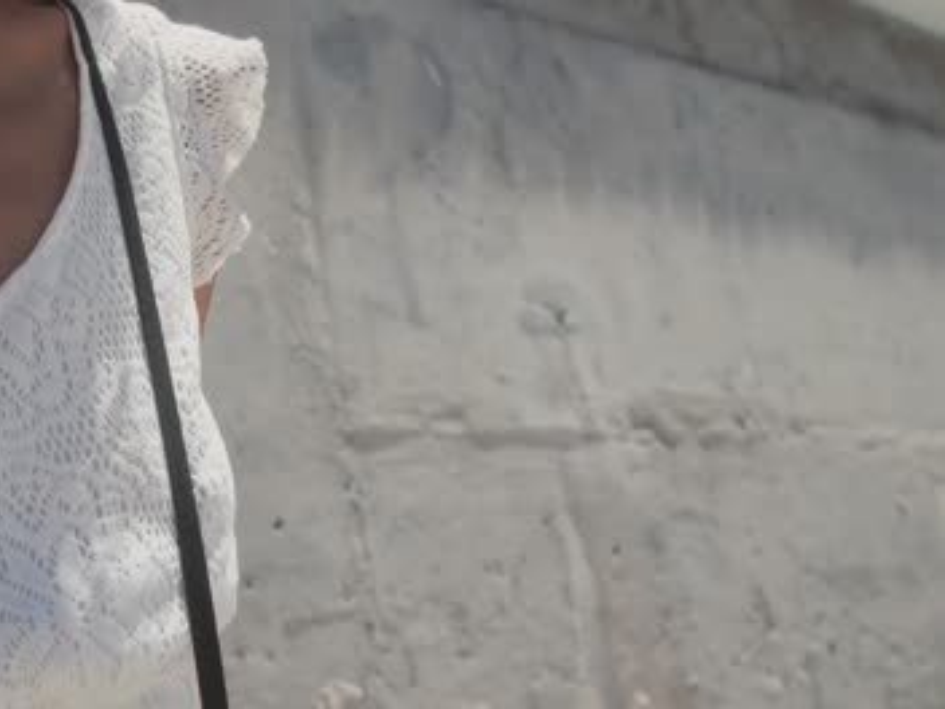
The short sleeve is at a depth of 122.0 cm.
Pixel column 122, row 28 lies at roughly 117.0 cm from the camera.
From the lens, pixel column 33, row 533 is about 103.6 cm away.
From where the picture was taken, pixel column 183, row 108 is about 120.3 cm away.
Measured from the camera, pixel column 108, row 476 is 107.2 cm away.
The real-world distance between pixel column 108, row 476 and the short sleeve @ column 213, row 132 is approximately 23.3 cm.
